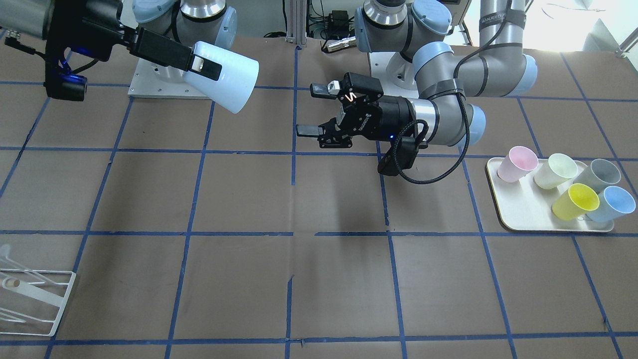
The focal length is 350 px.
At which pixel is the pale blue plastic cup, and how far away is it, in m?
(237, 85), 0.477 m
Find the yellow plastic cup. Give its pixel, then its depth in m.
(574, 204), 0.850 m
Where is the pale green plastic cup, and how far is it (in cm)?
(558, 168), 93.2 cm
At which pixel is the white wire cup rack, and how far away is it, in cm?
(32, 303), 73.9 cm
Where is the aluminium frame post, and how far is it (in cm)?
(296, 10), 109.1 cm
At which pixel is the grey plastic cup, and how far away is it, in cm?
(599, 174), 91.1 cm
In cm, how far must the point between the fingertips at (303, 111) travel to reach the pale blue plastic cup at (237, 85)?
11.2
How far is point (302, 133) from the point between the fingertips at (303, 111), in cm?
4.5
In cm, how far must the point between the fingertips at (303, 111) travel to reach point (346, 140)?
10.8
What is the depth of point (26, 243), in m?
0.809
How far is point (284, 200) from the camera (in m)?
0.898
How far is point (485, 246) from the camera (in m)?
0.862
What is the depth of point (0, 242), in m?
0.806
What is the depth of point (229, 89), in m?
0.475
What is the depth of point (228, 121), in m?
1.017
